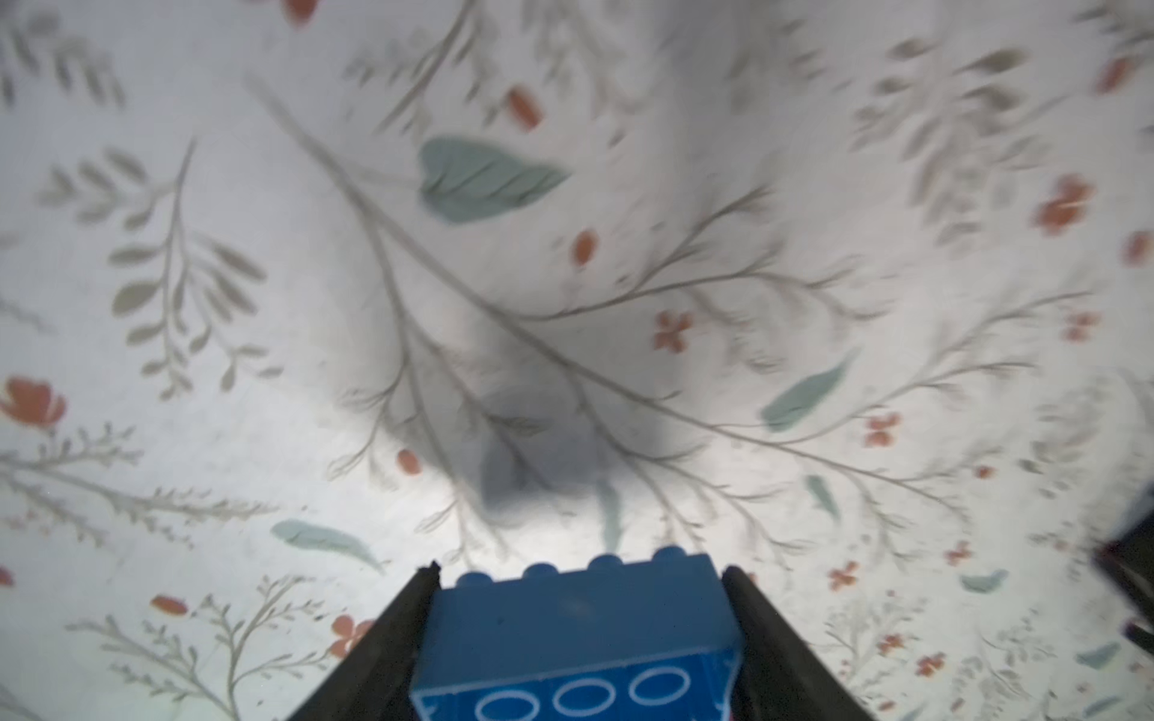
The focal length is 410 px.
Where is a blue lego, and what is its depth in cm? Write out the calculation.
Location: (535, 639)
Edge pixels: (425, 633), (741, 633)
Size in pixels = 741 − 425 = 316 px
True size ≈ 5.8 cm
Distance from the camera = focal length × true size ÷ size in pixels = 410 × 5.8 ÷ 316 = 7.5 cm
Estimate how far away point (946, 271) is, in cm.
12.1
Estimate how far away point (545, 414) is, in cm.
11.3
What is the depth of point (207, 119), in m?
0.079
